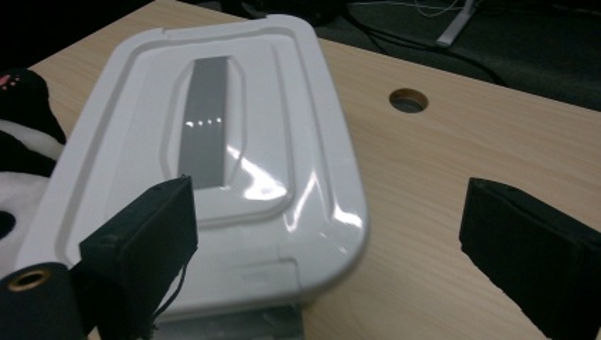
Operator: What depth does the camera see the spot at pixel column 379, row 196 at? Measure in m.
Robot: about 0.311 m
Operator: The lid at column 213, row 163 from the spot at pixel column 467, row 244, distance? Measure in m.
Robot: about 0.132 m
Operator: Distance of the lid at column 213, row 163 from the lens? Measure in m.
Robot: about 0.175 m
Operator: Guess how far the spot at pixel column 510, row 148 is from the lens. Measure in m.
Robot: about 0.342 m
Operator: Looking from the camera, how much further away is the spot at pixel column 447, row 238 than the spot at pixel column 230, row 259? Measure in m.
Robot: about 0.137 m
